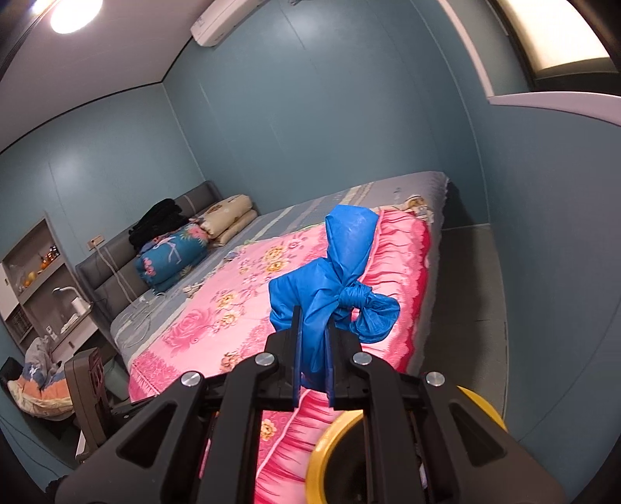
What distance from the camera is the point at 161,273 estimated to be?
1516mm

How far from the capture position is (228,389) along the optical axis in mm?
62

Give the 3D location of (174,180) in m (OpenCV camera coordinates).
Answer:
(-1.555, -0.808, 2.295)

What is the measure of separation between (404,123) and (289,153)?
96.7cm

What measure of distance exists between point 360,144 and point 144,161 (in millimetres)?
2216

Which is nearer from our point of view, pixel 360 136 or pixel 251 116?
pixel 360 136

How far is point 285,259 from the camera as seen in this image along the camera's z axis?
1074 millimetres

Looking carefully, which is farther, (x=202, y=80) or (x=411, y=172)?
(x=202, y=80)

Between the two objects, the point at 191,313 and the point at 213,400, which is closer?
the point at 213,400

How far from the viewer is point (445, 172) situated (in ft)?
4.420

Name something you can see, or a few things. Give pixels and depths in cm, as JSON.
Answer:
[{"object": "knotted blue plastic bag", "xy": [337, 279], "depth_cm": 12.7}]

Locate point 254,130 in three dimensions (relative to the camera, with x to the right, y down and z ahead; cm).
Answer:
(-51.6, -108.4, 189.4)

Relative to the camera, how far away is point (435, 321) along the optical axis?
968 mm

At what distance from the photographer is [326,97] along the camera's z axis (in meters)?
1.447

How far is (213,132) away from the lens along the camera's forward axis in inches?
83.55

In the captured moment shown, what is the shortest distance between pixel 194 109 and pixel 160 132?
50.4 cm

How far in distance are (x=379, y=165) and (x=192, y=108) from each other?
2124mm

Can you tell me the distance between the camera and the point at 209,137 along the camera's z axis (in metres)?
2.191
